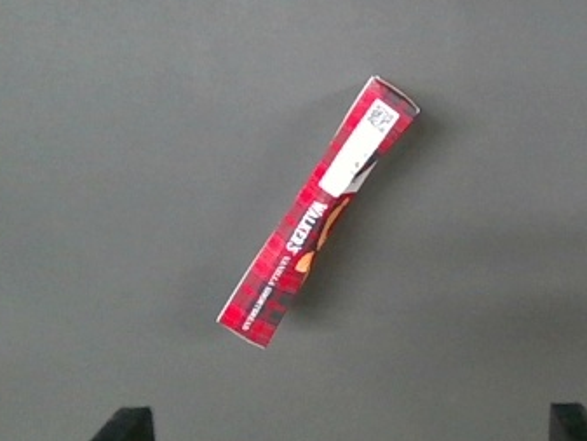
What's the depth of the red snack box at <319, 211> in this frame (cm)? No need to be exact.
=> 50
What's the spatial distance between point <152, 215> and the red snack box at <319, 211> (cm)? No need to be exact.
=> 16
Work out how far point <324, 147> is from the camera's viewpoint. Answer in cm. No need to be exact.
=> 56
What depth would a depth sensor at the camera report for point <366, 13> (cm)? No need to be exact.
=> 53
how far away is point <408, 154> from the camera in this shot
Answer in cm. No need to be exact.
=> 55
From the camera, how far is point <274, 0> (cm)? No need to be exact.
=> 54
